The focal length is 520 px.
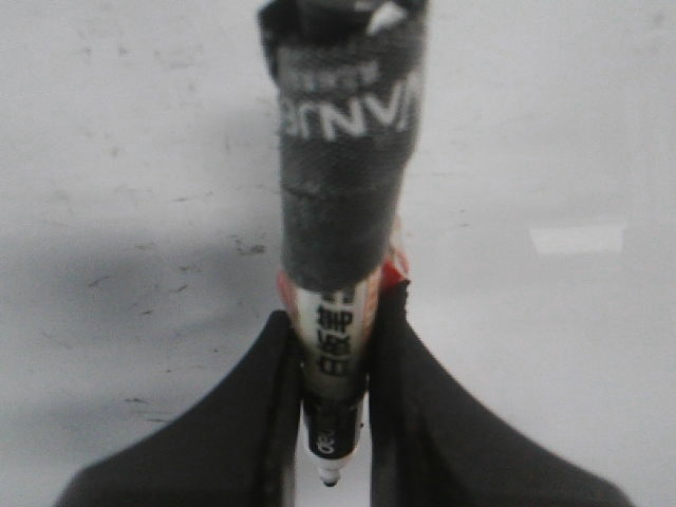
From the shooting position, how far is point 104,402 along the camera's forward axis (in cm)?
18.7

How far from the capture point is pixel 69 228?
0.508 ft

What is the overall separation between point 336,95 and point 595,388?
167mm

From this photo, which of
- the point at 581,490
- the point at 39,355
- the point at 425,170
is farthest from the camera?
the point at 39,355

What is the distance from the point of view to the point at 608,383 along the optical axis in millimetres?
183

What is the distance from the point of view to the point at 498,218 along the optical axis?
148 mm

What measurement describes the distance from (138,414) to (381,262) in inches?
5.45

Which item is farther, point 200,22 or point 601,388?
point 601,388

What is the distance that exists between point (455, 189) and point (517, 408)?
96mm

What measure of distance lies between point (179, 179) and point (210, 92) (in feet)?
0.090

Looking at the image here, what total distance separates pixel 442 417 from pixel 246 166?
88 millimetres

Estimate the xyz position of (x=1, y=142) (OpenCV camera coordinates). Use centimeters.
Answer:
(-9.1, -2.4, 14.1)

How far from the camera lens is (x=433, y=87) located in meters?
0.128

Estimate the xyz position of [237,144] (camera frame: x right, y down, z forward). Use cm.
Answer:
(-2.7, -2.3, 13.7)

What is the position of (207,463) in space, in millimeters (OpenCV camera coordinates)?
(-15, 27, 61)

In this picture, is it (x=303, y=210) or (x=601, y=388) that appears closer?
(x=303, y=210)

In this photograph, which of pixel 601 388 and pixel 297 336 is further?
pixel 601 388

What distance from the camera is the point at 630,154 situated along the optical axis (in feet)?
0.448

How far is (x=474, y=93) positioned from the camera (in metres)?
0.129

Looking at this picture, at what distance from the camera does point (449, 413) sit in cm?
7.8

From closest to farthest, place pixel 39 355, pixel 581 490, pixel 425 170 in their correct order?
pixel 581 490 → pixel 425 170 → pixel 39 355

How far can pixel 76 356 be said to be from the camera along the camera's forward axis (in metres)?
0.176

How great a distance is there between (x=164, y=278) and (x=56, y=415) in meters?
0.079
